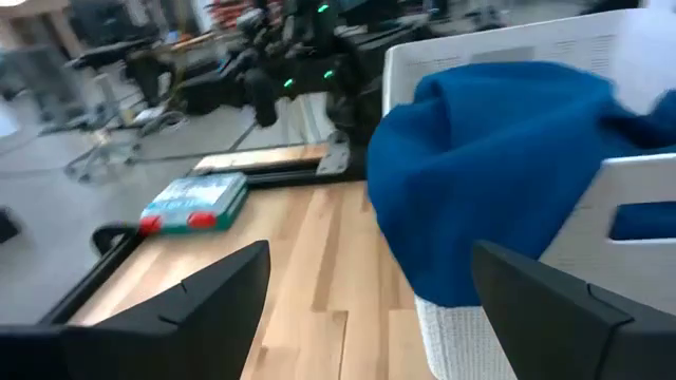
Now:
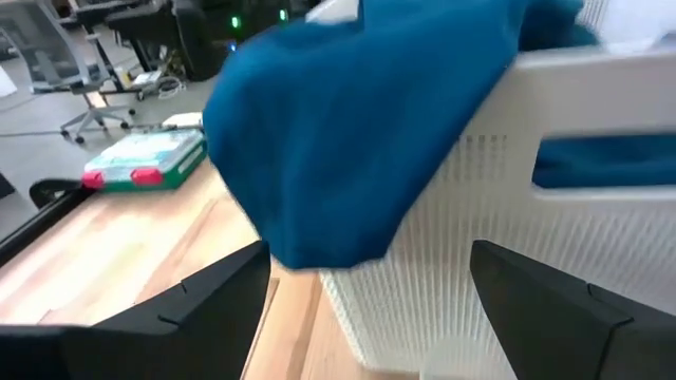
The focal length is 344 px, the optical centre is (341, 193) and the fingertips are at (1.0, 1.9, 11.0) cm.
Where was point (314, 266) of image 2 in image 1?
[462, 305]
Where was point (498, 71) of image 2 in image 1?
[593, 171]
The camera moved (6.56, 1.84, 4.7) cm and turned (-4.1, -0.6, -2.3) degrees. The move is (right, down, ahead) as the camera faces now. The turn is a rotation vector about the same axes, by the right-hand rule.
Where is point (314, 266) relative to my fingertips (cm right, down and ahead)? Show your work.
Same point in image 1: (462, 305)
Lens distortion: small
Corrected for the turn = (462, 305) rotated by (4.1, 0.6, 2.3) degrees = (459, 283)
Shift in x = 459 - 314 = 145 px
Pixels from centre = 459 - 341 = 118 px
Depth = (focal length * move right - pixels from centre * move ahead) / shift = (344 * 6.56 - 118 * 4.7) / 145 = (2256.64 - 554.6) / 145 = 1702.04 / 145 = 11.7 cm
Right of the camera = (x - centre x) * depth / focal length = (314 - 341) * 11.7 / 344 = -0.9 cm
Down from the camera = (y - centre y) * depth / focal length = (266 - 193) * 11.7 / 344 = 2.5 cm
Offset = (right, down, depth) - fingertips = (-0.9, 2.5, 11.7) - (1.0, 1.9, 11.0) = (-1.9, 0.6, 0.7) cm
Would the fingertips close on that exact spot? yes
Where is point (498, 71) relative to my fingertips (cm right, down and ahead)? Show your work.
Same point in image 1: (593, 171)
Lens distortion: small
Corrected for the turn = (593, 171) rotated by (4.1, 0.6, 2.3) degrees = (601, 156)
Shift in x = 601 - 498 = 103 px
Pixels from centre = 601 - 341 = 260 px
Depth = (focal length * move right - pixels from centre * move ahead) / shift = (344 * 6.56 - 260 * 4.7) / 103 = (2256.64 - 1222) / 103 = 1034.64 / 103 = 10.0 cm
Right of the camera = (x - centre x) * depth / focal length = (498 - 341) * 10.0 / 344 = 4.6 cm
Down from the camera = (y - centre y) * depth / focal length = (71 - 193) * 10.0 / 344 = -3.5 cm
Offset = (right, down, depth) - fingertips = (4.6, -3.5, 10.0) - (1.0, 1.9, 11.0) = (3.6, -5.4, -1.0) cm
Would the fingertips close on that exact spot? no
